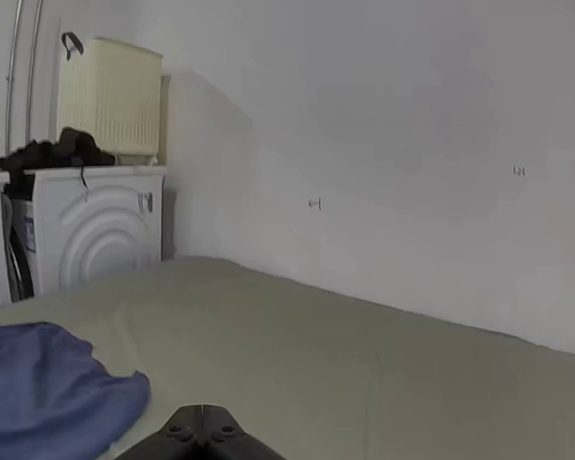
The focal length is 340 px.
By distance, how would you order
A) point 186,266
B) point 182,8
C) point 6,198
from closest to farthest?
point 6,198, point 186,266, point 182,8

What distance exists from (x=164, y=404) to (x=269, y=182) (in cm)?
90.8

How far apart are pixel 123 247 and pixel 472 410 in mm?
1144

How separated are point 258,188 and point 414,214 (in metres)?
0.56

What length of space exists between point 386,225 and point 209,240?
0.70 m

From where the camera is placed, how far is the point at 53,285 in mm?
849

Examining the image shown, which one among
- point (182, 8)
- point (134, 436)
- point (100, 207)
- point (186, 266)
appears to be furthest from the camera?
point (182, 8)

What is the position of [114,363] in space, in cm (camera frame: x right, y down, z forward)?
(-29.3, 23.2, 49.6)

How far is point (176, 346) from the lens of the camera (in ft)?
1.95

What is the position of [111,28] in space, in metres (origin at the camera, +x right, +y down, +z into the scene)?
(-0.902, -1.170, 1.496)

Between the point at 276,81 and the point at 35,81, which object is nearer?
the point at 276,81

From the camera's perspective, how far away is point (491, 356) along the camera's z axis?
0.72 m

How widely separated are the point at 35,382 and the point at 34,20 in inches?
75.63

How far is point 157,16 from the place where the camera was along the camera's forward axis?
4.428ft

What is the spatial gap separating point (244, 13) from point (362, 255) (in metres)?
1.01

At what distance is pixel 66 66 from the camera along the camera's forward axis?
99.7 cm

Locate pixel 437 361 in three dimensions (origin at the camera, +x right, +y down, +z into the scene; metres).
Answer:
(0.346, 0.276, 0.675)

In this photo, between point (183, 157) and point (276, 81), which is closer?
point (276, 81)

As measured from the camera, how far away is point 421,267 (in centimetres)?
101.4

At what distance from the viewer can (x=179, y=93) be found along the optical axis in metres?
1.35

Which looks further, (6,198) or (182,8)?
(182,8)

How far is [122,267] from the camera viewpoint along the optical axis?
111.9 centimetres

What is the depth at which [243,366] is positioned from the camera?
56.3cm
